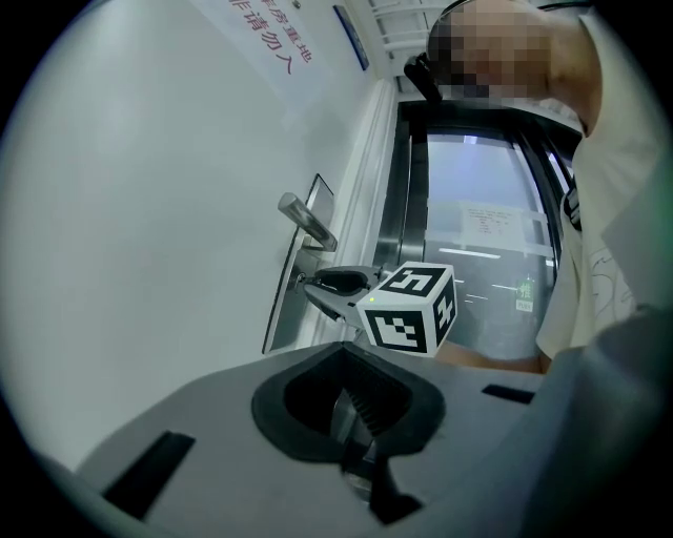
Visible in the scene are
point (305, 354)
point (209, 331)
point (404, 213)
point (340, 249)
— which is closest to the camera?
point (305, 354)

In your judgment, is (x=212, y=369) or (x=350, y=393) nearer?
(x=350, y=393)

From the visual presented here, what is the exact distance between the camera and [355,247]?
38.2 centimetres

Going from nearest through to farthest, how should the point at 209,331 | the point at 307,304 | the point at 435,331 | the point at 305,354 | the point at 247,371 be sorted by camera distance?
the point at 247,371 < the point at 305,354 < the point at 435,331 < the point at 209,331 < the point at 307,304

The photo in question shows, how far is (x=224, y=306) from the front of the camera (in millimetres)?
168

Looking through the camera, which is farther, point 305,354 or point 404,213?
point 404,213

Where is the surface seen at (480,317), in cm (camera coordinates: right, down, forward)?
(60.7, 21.4, 52.7)

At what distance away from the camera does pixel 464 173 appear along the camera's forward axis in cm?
69.7

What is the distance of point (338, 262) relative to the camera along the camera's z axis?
33.6 cm

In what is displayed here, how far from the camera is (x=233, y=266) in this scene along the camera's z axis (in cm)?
17.5

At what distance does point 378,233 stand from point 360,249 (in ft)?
0.924

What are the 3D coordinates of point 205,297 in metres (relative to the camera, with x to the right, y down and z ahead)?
(-0.149, 0.034, 0.147)

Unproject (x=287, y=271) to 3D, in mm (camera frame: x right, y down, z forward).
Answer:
(-81, 6, 249)

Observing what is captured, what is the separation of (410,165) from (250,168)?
0.974 metres

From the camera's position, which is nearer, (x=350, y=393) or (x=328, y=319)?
(x=350, y=393)

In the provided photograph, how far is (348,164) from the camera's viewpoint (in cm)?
37.9

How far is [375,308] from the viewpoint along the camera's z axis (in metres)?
0.130

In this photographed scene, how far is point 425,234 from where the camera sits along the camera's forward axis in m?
0.690

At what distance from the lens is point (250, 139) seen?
0.154 meters

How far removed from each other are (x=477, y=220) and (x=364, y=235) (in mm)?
672

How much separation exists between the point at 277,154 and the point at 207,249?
16.4cm

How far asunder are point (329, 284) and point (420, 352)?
171 mm

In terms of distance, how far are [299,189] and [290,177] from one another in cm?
2.7
